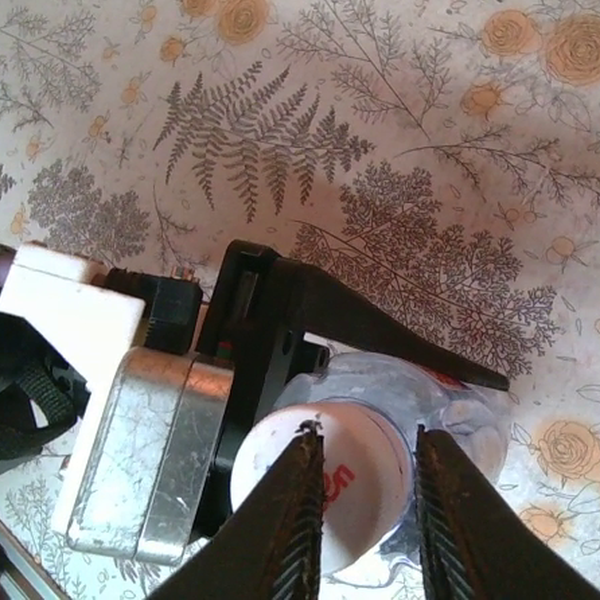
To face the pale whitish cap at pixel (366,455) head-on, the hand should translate 0.1cm left and 0.5cm up.
